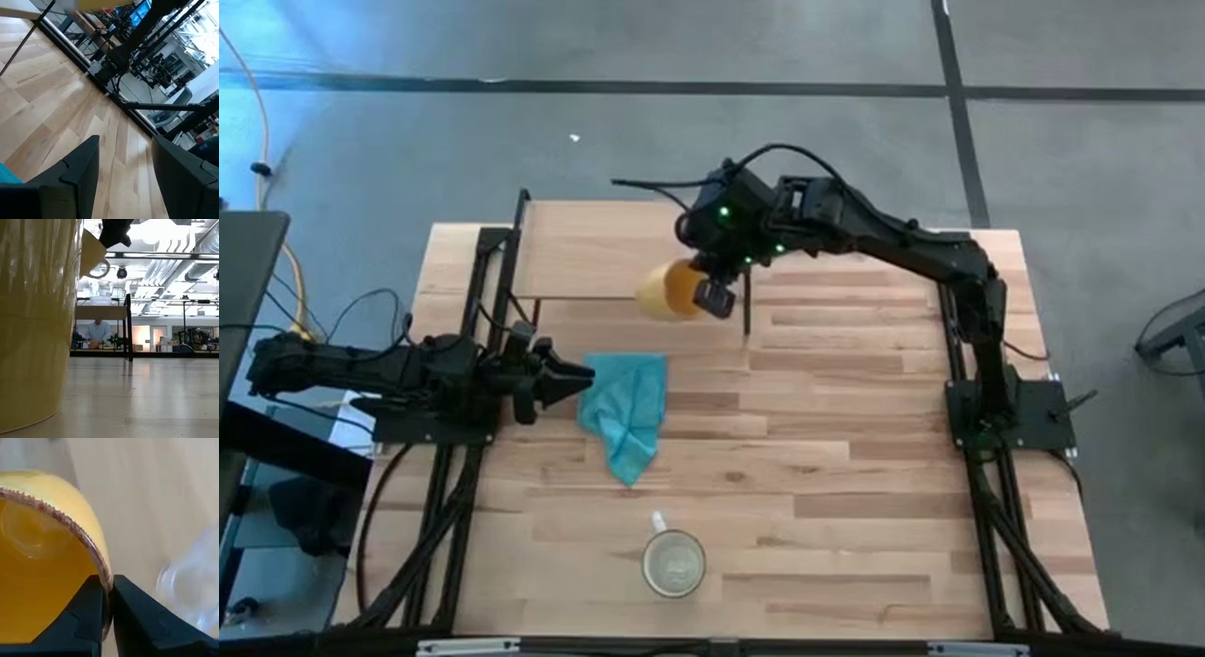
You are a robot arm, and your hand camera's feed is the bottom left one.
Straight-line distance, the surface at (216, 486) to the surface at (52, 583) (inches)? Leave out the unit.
8.9
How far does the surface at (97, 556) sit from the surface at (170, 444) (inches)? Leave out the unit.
10.2
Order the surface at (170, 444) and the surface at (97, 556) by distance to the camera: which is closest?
surface at (97, 556)
